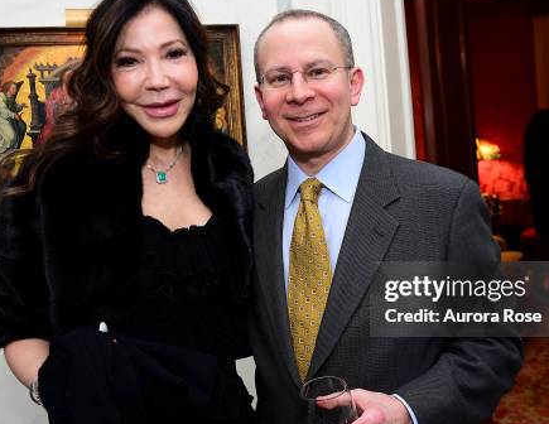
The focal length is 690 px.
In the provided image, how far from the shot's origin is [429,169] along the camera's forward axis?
1575 mm

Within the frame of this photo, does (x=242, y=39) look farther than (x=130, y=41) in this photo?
Yes

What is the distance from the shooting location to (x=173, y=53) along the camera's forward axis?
5.58 ft

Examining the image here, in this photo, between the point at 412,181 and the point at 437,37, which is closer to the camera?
the point at 412,181

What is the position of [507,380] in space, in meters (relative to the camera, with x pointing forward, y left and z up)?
(1.47, -0.50, -0.36)

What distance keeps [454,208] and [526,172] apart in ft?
20.6

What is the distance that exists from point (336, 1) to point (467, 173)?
1150mm

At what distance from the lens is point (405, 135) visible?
269 centimetres

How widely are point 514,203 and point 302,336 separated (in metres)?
7.98

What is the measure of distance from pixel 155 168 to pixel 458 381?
0.90 metres

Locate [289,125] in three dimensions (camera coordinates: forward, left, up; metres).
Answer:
(1.62, -0.04, 0.20)

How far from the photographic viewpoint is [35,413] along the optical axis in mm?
2611

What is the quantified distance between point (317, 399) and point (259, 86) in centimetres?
79

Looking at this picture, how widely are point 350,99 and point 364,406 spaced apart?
2.38ft

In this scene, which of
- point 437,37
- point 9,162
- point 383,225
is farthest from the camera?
point 437,37

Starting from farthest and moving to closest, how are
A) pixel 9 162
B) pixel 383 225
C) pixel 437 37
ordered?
1. pixel 437 37
2. pixel 9 162
3. pixel 383 225

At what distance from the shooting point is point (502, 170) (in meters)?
9.26

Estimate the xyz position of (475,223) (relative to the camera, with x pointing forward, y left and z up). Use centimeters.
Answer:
(149, -44, -3)

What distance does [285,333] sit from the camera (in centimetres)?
150

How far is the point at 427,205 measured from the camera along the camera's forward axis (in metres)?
1.51

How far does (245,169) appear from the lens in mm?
1830

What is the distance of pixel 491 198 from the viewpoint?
27.5 feet

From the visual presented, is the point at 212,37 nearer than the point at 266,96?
No
